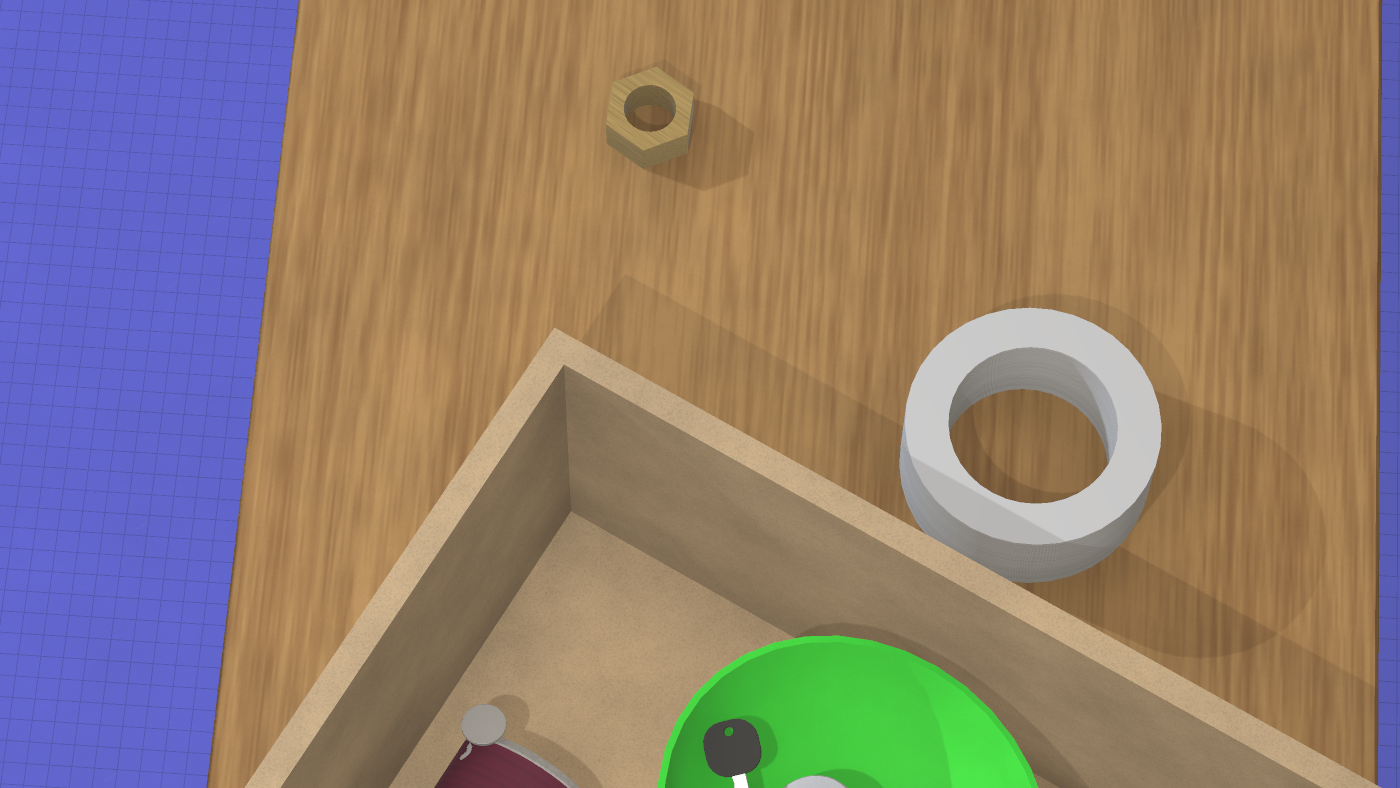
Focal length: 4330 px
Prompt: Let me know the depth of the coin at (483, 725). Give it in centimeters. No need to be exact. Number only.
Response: 186

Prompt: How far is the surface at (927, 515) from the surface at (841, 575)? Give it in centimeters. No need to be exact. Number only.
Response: 11

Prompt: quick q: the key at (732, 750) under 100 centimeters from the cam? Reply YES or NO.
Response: NO

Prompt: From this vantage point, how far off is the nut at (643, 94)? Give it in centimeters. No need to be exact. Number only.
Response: 204

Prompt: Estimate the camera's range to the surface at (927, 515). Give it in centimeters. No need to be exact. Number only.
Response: 195

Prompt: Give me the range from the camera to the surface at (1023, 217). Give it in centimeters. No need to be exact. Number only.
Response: 203

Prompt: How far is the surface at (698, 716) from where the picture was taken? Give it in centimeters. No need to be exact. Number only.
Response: 179

